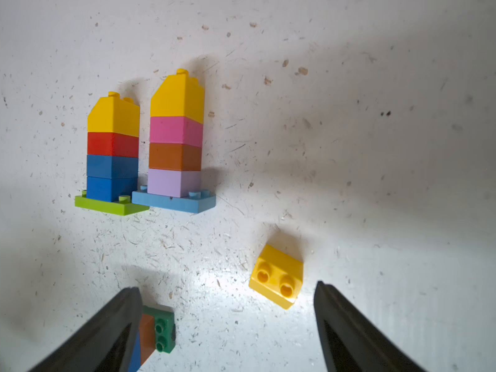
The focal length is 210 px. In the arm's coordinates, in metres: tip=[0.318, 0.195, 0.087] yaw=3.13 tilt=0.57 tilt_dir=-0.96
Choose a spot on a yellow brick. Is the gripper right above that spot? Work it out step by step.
Yellow brick: at (278, 273)
Going straight down, the gripper lands at: (259, 247)
Offset right in the image ≈ 0.018 m
Offset up in the image ≈ -0.008 m
Image right, in the arm's axes = (cos(yaw), sin(yaw)) = (cos(3.13), sin(3.13)) = (-1.000, 0.012)
Image up, in the arm's axes = (-sin(yaw), cos(yaw)) = (-0.012, -1.000)
Move = offset right × image right + offset up × image up = 0.018 × (-1.000, 0.012) + (-0.008) × (-0.012, -1.000) = (-0.018, 0.008) m
Goal = tip + move = (0.318, 0.195) + (-0.018, 0.008) = (0.300, 0.203) m
Distance to move = √((-0.018)² + 0.008²) = 0.01970 m
Lined up (within 0.02 m)? 0.01970 < 0.02, so yes
